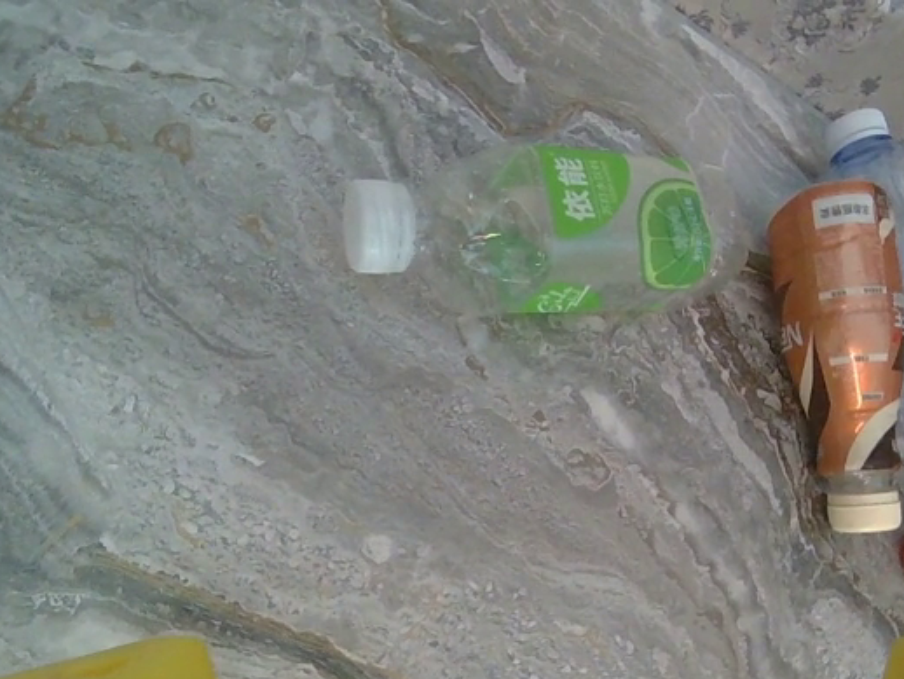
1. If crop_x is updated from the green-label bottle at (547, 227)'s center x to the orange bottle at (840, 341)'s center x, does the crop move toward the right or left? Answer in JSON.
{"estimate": "right"}
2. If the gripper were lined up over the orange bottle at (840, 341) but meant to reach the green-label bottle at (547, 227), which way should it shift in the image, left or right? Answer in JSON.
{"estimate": "left"}
